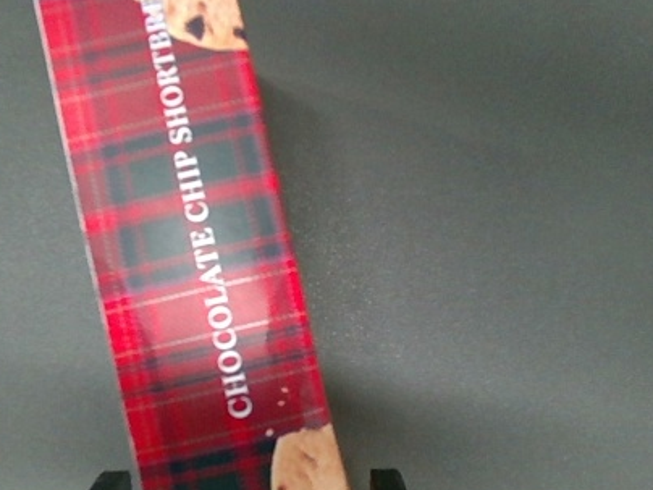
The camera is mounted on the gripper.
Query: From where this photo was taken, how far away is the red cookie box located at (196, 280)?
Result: About 11.8 cm from the camera.
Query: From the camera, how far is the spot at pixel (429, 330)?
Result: Maybe 20.4 cm.
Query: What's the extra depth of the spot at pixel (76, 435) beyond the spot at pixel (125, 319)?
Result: 7.7 cm, approximately.
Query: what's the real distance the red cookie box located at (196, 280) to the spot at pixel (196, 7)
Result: Somewhere around 5.5 cm.
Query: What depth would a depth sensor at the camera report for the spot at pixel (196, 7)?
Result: About 12.6 cm from the camera.
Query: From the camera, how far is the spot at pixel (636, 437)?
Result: 20.2 cm, roughly.
